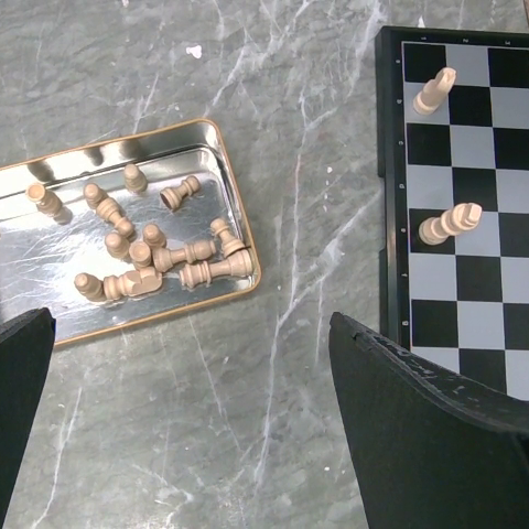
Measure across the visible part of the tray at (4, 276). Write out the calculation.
Real size: about 12.1 cm
Opposite edges: (63, 152), (110, 330)
Apparent size = sqrt((110 - 63)^2 + (330 - 152)^2) = 184 px
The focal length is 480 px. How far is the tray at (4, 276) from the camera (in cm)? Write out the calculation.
Distance from the camera = focal length * real size / apparent size = 480 * 12.1 / 184 = 31.6 cm
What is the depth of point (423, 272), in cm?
32.1
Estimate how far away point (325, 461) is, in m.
0.318
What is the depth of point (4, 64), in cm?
35.5
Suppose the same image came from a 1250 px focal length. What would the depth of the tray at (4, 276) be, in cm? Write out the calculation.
Distance from the camera = focal length * real size / apparent size = 1250 * 12.1 / 184 = 82.2 cm
